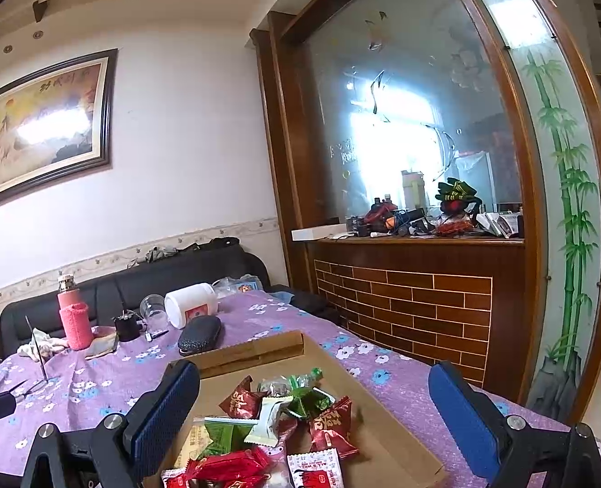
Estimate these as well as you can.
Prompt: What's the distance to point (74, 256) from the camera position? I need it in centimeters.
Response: 136

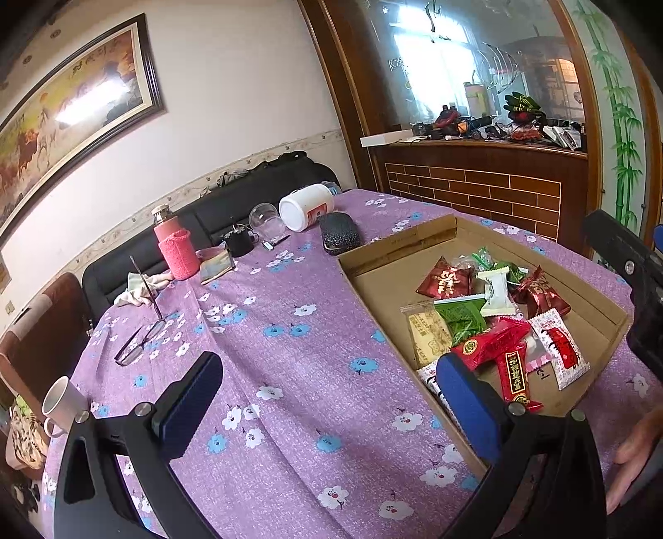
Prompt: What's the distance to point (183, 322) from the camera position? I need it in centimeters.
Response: 37

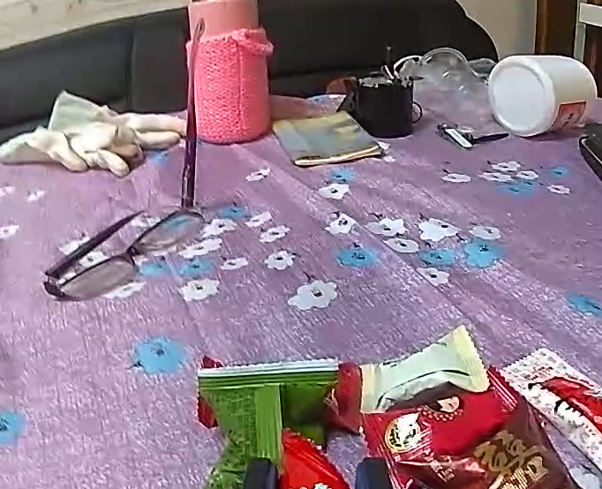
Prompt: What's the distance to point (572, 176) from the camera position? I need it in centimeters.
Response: 44

